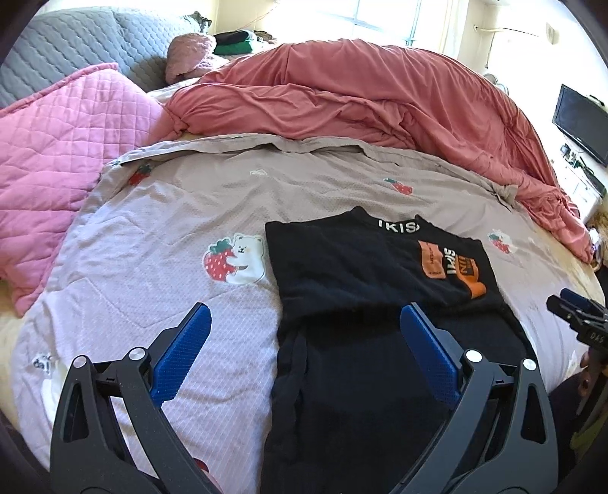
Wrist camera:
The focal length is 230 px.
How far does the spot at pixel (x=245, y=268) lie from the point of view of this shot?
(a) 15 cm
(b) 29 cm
b

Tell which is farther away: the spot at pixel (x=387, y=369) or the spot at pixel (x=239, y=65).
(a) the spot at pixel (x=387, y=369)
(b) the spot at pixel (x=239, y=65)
b

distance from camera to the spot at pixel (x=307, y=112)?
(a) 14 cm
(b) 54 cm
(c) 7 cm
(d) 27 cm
b

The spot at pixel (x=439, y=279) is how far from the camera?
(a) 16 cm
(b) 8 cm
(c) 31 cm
c

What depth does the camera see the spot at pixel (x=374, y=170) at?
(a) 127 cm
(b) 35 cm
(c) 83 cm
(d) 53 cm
d

